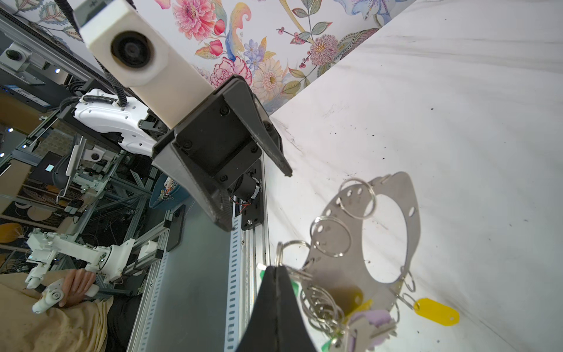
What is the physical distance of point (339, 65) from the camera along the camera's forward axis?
1.863 ft

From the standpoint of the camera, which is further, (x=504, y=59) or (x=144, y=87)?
(x=504, y=59)

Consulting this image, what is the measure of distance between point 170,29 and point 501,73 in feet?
2.351

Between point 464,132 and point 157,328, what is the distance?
2.672 feet

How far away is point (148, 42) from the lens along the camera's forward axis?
11.9 cm

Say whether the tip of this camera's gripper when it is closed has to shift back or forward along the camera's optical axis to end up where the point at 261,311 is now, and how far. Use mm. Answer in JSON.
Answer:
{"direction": "back", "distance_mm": 28}

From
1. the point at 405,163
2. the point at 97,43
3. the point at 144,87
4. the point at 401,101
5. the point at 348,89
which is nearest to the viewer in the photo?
the point at 97,43

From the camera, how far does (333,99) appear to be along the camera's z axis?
20.39 inches

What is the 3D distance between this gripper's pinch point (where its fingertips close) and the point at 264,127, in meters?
0.086

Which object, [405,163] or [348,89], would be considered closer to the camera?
[405,163]

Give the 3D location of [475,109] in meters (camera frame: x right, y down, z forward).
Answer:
(0.311, -0.081, 0.303)

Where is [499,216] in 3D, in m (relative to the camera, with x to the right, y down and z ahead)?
(0.271, 0.057, 0.236)

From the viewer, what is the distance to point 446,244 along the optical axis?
0.835 feet

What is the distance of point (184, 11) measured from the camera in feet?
1.708

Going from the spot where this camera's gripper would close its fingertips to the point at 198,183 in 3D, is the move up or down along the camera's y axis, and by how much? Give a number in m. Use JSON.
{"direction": "up", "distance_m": 0.039}

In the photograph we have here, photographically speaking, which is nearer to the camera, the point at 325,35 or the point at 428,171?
the point at 428,171

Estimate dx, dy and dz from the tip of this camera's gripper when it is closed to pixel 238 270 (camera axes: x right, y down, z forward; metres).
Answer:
(-0.082, 0.176, 0.363)

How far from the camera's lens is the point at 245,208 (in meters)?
0.530

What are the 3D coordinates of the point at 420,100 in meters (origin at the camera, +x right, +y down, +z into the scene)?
(0.273, -0.114, 0.366)

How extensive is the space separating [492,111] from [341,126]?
0.780 ft

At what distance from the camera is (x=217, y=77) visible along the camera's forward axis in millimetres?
649

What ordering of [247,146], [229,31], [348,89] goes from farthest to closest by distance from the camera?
[229,31] → [348,89] → [247,146]

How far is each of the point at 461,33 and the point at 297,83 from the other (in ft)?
1.365

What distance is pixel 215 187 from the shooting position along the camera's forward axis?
0.172 meters

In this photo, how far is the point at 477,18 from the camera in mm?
367

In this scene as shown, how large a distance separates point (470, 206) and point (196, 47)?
0.694 m

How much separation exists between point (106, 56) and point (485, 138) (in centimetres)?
43.0
